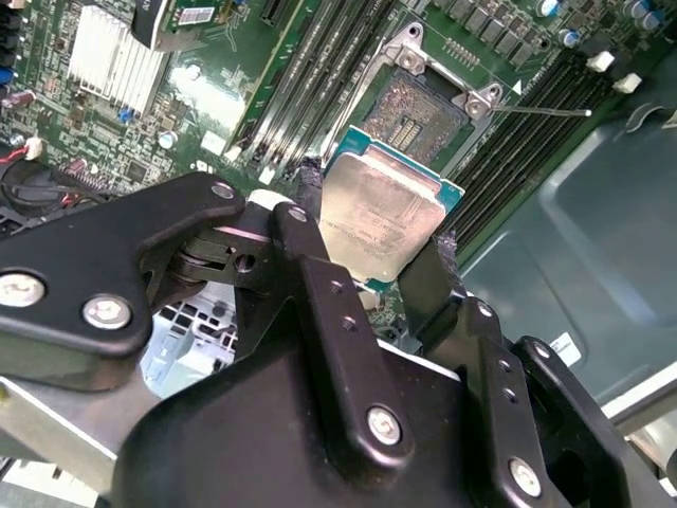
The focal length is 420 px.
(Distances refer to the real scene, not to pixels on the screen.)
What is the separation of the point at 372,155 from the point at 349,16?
0.388ft

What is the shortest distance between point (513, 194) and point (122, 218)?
0.24 meters

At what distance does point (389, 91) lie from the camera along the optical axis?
235 millimetres

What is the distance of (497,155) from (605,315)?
0.370 ft

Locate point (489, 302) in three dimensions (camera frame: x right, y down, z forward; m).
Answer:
(0.093, 0.031, 0.255)

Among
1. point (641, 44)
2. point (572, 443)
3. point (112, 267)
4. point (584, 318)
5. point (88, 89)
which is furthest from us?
point (88, 89)

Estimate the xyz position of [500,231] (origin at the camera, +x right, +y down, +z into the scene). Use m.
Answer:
(0.108, -0.014, 0.276)

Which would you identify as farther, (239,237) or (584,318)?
(584,318)

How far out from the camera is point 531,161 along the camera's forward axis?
25.2 centimetres

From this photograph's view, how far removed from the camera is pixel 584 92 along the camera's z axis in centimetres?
22.8

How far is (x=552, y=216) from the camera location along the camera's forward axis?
9.56 inches

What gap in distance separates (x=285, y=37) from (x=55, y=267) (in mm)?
171

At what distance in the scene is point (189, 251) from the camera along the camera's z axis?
0.10 meters

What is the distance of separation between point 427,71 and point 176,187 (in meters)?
0.18

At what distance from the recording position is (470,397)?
85 millimetres

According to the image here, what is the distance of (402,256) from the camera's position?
0.15 metres

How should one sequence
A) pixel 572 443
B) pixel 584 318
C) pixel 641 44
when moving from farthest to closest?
pixel 641 44
pixel 584 318
pixel 572 443

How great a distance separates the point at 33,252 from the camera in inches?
2.46

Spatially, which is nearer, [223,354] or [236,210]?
[236,210]

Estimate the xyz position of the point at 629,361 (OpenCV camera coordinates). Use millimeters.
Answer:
(111, 42, 157)

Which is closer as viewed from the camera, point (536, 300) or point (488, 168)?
point (536, 300)

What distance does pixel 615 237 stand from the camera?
19.7 cm

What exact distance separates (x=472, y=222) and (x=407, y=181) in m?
0.15
